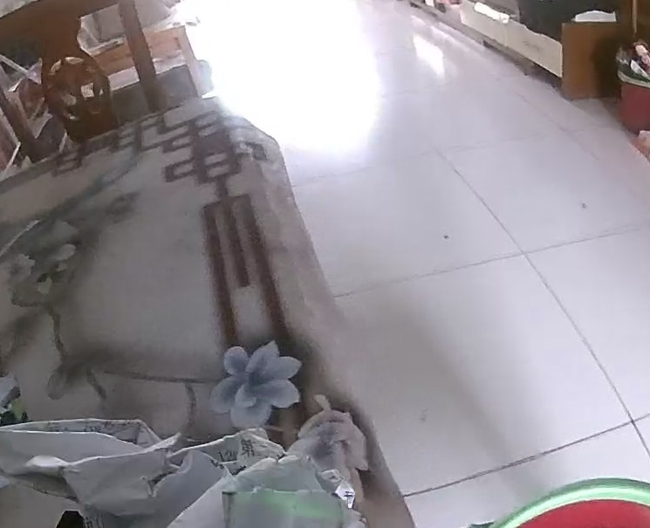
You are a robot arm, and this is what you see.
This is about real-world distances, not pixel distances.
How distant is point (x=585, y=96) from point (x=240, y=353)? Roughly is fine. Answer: Estimated: 8 feet.
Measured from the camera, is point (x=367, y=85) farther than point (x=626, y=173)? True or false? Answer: True.
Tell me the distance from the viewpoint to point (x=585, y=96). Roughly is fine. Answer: 7 feet, roughly.
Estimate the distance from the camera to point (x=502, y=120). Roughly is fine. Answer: The depth is 7 feet.
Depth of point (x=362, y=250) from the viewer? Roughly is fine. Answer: It's 5 feet away.
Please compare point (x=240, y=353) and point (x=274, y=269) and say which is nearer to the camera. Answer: Closer: point (x=240, y=353)
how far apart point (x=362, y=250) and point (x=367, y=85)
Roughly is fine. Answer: Somewhere around 4 feet.
